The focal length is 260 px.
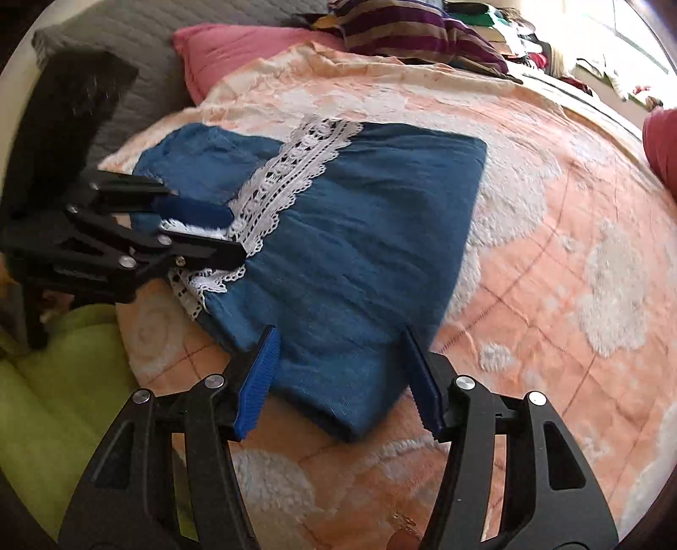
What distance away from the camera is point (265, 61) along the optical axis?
46.0cm

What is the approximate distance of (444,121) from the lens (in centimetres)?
29.2

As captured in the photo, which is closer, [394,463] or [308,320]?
[394,463]

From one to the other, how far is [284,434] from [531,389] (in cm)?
12.0

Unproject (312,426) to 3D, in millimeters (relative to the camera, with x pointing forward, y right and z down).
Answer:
(98, -11, 68)

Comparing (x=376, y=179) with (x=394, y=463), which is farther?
(x=376, y=179)

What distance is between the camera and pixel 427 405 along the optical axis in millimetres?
72

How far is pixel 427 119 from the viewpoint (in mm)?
300

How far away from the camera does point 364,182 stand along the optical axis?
165 millimetres

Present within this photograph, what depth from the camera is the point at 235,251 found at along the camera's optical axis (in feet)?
0.452

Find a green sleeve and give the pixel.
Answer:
(55, 401)

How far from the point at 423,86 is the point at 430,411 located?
55.9 cm

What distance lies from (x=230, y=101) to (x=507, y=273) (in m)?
0.607

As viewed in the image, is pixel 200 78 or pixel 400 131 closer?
pixel 400 131

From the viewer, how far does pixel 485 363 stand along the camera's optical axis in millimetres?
106

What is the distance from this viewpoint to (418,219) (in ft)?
0.462

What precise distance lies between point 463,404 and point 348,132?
21.2 centimetres

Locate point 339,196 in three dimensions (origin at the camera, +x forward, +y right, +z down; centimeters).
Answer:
(16.3, 0.1, -4.7)

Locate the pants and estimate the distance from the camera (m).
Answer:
(360,236), 0.142 m
